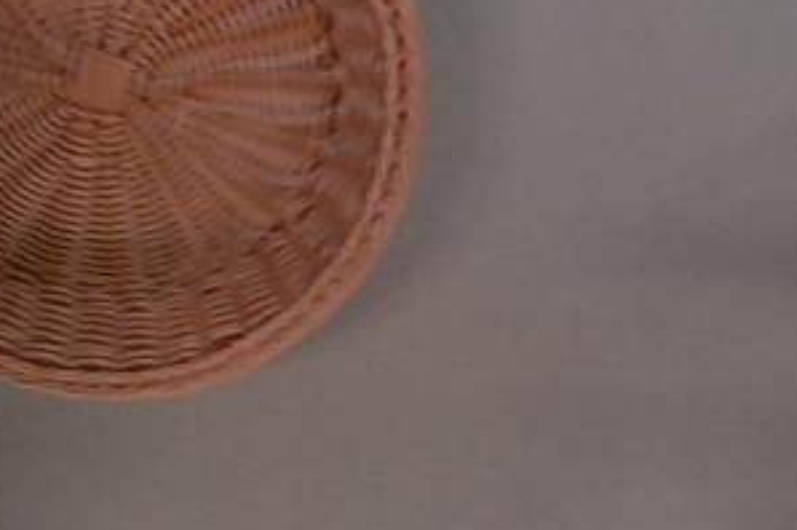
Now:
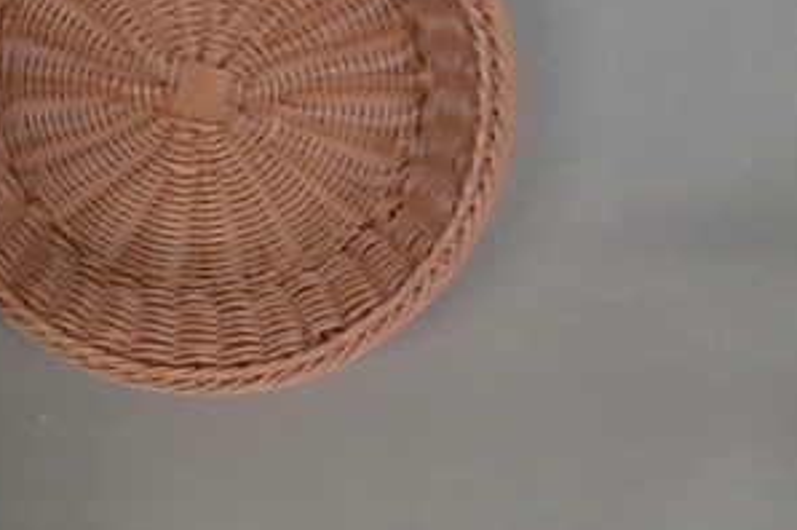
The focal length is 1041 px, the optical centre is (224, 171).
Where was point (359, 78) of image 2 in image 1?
[270, 73]
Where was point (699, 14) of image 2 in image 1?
[633, 18]
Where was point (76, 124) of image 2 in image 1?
out of view
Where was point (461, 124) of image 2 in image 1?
[370, 126]
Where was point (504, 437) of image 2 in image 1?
[418, 453]
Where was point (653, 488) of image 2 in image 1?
[573, 512]
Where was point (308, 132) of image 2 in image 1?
[216, 127]
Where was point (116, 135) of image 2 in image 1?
[14, 122]
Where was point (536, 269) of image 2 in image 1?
[455, 279]
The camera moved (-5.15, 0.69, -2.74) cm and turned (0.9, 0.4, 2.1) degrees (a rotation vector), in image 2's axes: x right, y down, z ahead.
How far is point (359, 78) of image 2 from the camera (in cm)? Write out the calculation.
In image 1: (270, 73)
Lens distortion: small
With the camera's turn undone = (270, 73) rotated by (-0.9, -0.4, -2.1) degrees = (259, 88)
Parallax in x = 259 − 359 = -100 px
Pixels from centre = 259 − 224 = 35 px
Depth = (focal length × move right − pixels from centre × move ahead) / parallax = (1041 × (-5.15) − 35 × (-2.74)) / (-100) = (-5361.15 − (-95.9)) / (-100) = -5265.25 / (-100) = 52.7 cm
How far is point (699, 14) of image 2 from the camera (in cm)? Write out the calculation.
In image 1: (633, 18)
Lens distortion: small
With the camera's turn undone = (633, 18) rotated by (-0.9, -0.4, -2.1) degrees = (618, 20)
Parallax in x = 618 − 699 = -81 px
Pixels from centre = 618 − 224 = 394 px
Depth = (focal length × move right − pixels from centre × move ahead) / parallax = (1041 × (-5.15) − 394 × (-2.74)) / (-81) = (-5361.15 − (-1079.56)) / (-81) = -4281.59 / (-81) = 52.9 cm
